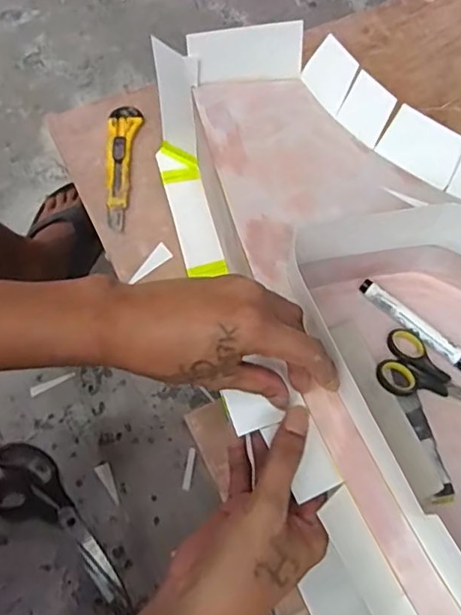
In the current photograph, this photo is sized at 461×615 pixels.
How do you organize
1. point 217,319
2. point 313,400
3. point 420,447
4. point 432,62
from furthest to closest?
point 432,62 → point 420,447 → point 313,400 → point 217,319

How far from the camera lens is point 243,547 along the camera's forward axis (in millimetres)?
323

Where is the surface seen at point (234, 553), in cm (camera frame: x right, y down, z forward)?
(0.3, 13.4, 32.1)

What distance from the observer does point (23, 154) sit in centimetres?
93.3

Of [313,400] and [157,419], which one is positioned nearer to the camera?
[313,400]

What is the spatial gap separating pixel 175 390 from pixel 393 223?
44.0 centimetres

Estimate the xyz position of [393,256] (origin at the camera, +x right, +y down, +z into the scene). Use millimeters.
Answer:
(149, -47, 489)

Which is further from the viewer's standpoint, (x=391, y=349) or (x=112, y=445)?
(x=112, y=445)

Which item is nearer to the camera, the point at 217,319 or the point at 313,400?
the point at 217,319

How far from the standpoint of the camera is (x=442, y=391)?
48.3 centimetres

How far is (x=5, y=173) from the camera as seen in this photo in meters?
0.91

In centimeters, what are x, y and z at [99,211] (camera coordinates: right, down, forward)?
(-14.6, -10.8, 61.1)

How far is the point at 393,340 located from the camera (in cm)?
49.8

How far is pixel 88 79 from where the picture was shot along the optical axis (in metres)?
1.01

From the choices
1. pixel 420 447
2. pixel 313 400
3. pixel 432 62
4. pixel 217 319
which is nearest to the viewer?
pixel 217 319

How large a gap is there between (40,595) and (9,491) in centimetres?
12.3

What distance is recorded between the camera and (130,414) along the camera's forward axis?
772mm

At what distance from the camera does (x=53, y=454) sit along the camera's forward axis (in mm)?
753

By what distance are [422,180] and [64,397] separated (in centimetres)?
55.0

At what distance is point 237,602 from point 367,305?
0.28 m

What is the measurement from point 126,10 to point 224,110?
736 mm

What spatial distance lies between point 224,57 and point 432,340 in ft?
1.06

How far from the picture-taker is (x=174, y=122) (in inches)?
22.59
